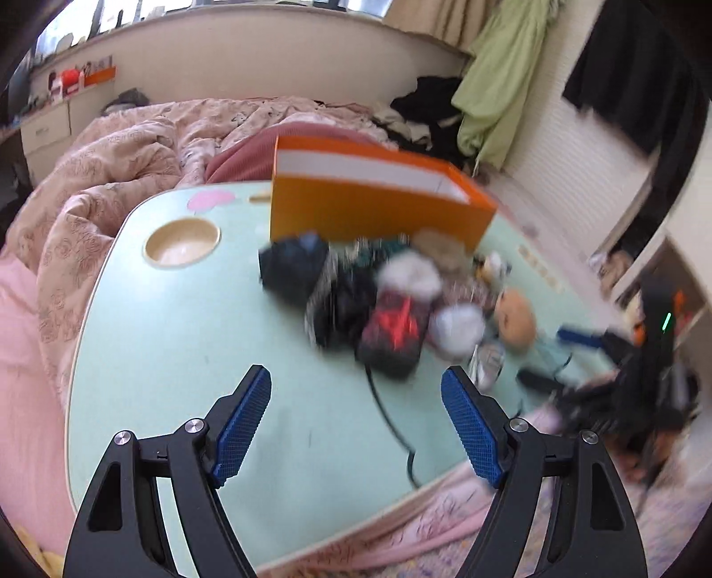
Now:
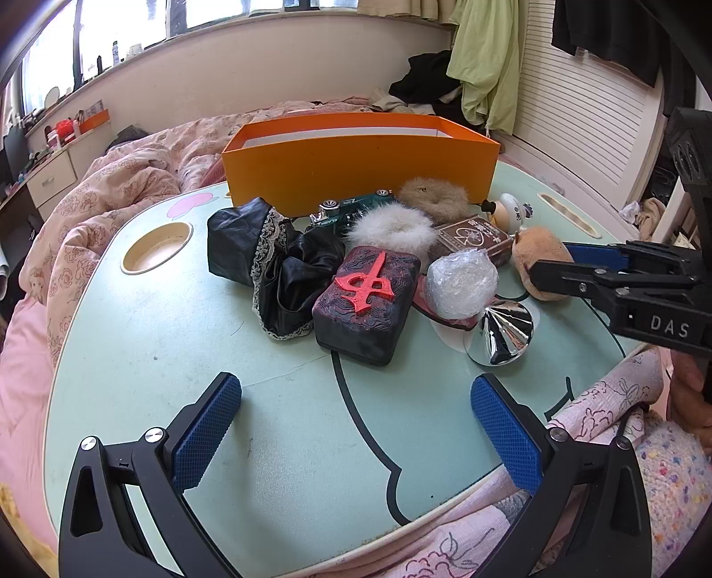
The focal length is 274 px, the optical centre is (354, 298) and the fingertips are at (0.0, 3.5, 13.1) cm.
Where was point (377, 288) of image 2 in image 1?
[407, 328]
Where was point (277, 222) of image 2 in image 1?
[333, 260]
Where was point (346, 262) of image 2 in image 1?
[381, 301]
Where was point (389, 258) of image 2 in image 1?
[413, 304]
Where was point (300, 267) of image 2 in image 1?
[350, 302]
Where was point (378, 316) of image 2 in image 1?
[409, 349]
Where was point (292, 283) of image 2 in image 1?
[344, 314]
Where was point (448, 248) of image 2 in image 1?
[448, 296]
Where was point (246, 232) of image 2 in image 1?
[309, 266]
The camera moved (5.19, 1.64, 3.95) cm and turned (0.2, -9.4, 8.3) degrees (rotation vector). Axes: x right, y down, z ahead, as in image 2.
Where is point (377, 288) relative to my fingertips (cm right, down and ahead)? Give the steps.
Match in image 1: (407, 328)
Lens distortion: small
Without the rotation = (407, 328) rotated by (-0.2, 9.4, -8.3) degrees = (460, 319)
Shift in x = 460 - 377 = 83 px
Pixels from centre = 460 - 354 = 106 px
Depth = (focal length × move right - pixels from centre × move ahead) / shift = (274 × 5.19 - 106 × 3.95) / 83 = (1422.06 - 418.7) / 83 = 1003.36 / 83 = 12.1 cm
Right of the camera = (x - centre x) × depth / focal length = (377 - 354) × 12.1 / 274 = 1.0 cm
Down from the camera = (y - centre y) × depth / focal length = (288 - 298) × 12.1 / 274 = -0.4 cm
From the fingertips = (right, down, depth) - fingertips = (1.0, -0.4, 12.1) - (0.0, 3.5, 13.1) = (1.0, -3.9, -1.0) cm
Would the fingertips close on that exact spot? no
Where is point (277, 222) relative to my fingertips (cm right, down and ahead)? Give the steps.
Match in image 1: (333, 260)
Lens distortion: small
Without the rotation = (333, 260) rotated by (-0.2, 9.4, -8.3) degrees = (373, 261)
Shift in x = 373 - 277 = 96 px
Pixels from centre = 373 - 354 = 19 px
Depth = (focal length × move right - pixels from centre × move ahead) / shift = (274 × 5.19 - 19 × 3.95) / 96 = (1422.06 - 75.05) / 96 = 1347.01 / 96 = 14.0 cm
Right of the camera ≈ -4.2 cm
Down from the camera ≈ -4.1 cm
From the fingertips = (right, down, depth) - fingertips = (-4.2, -4.1, 14.0) - (0.0, 3.5, 13.1) = (-4.2, -7.6, 0.9) cm
Would the fingertips close on that exact spot? no
